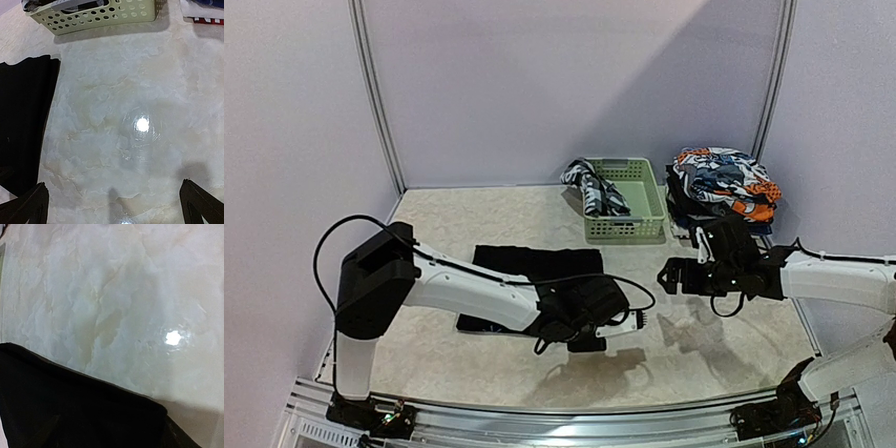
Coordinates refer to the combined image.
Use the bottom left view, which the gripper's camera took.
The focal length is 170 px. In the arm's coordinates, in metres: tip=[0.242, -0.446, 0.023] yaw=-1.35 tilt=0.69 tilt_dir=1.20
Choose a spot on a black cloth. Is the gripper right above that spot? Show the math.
Black cloth: pixel (68, 409)
Going straight down, the gripper lands at: (119, 417)
Error right in the image ≈ -0.045 m
Error up in the image ≈ -0.006 m, ignoring height (the point only appears above the landing spot because of the viewpoint)
Image right, in the arm's axes = (cos(yaw), sin(yaw)) = (cos(-1.35), sin(-1.35)) = (0.219, -0.976)
Image up, in the arm's axes = (-sin(yaw), cos(yaw)) = (0.976, 0.219)
Move = error right × image right + error up × image up = -0.045 × (0.219, -0.976) + (-0.006) × (0.976, 0.219) = (-0.016, 0.043) m
New position = tip + move = (0.242, -0.446) + (-0.016, 0.043) = (0.226, -0.403) m
Length of the move = √((-0.016)² + 0.043²) = 0.046 m
Lined up (within 0.02 m)? 0.046 ≥ 0.02, so no
